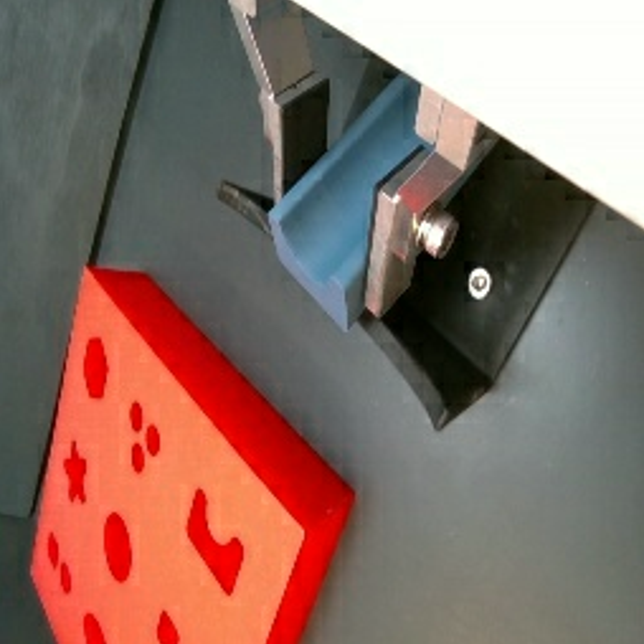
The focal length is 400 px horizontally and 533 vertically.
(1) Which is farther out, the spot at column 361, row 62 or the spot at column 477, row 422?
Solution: Farther: the spot at column 361, row 62
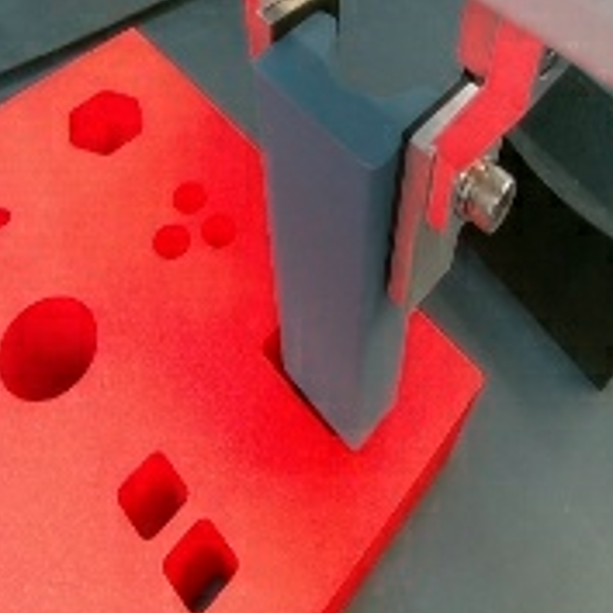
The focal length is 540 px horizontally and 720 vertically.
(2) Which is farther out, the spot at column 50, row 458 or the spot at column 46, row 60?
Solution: Farther: the spot at column 46, row 60
